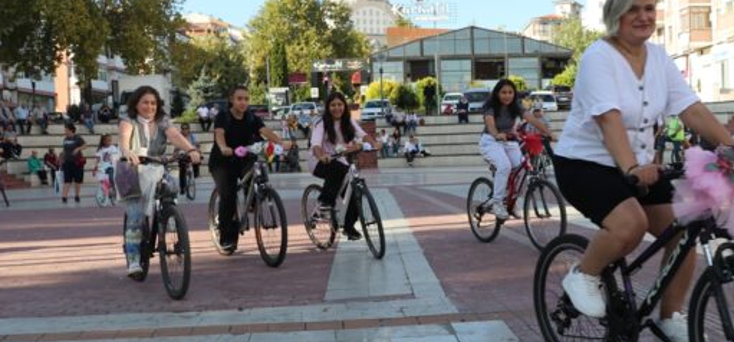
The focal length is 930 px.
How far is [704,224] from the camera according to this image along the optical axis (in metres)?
3.51

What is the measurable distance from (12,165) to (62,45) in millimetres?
7603

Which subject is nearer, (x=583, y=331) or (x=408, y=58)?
(x=583, y=331)

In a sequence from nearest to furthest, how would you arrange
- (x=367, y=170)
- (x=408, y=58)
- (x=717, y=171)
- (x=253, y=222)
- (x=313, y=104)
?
(x=717, y=171), (x=253, y=222), (x=367, y=170), (x=313, y=104), (x=408, y=58)

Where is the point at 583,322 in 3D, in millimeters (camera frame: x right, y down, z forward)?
(1003, 702, 4243)

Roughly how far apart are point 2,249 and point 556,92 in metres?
44.2

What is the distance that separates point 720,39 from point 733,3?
108 inches

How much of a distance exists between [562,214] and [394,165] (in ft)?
94.9

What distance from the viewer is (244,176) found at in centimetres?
888

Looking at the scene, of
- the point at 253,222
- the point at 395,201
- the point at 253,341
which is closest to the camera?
the point at 253,341

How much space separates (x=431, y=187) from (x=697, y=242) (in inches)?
683

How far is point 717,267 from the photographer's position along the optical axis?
134 inches

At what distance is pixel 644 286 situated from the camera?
4002 millimetres

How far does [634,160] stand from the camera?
11.8 ft

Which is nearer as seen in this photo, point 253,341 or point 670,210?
point 670,210

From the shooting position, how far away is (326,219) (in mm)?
9246

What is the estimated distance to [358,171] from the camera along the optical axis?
30.1ft

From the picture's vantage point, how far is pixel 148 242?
25.3 feet

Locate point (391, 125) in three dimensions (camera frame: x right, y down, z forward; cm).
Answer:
(113, -207, 4275)

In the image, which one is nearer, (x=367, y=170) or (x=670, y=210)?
(x=670, y=210)

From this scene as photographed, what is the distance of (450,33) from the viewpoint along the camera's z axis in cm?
6432

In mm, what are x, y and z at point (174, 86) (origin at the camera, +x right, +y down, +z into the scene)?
(-16302, -7126, 80828)

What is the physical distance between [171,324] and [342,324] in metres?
1.12
